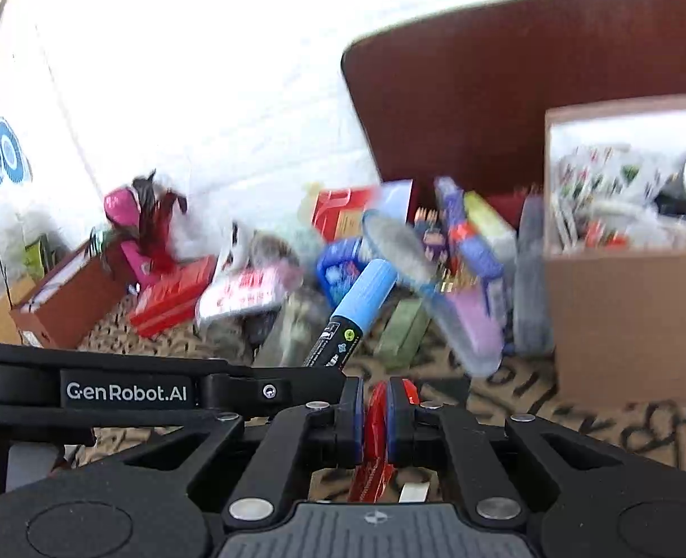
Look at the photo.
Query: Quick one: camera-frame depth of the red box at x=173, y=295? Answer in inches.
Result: Approximately 21.6 in.
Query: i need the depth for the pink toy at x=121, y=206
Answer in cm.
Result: Approximately 69.8 cm.
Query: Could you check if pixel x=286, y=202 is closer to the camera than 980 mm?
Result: Yes.
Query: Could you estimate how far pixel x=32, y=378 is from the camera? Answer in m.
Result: Approximately 0.081 m.
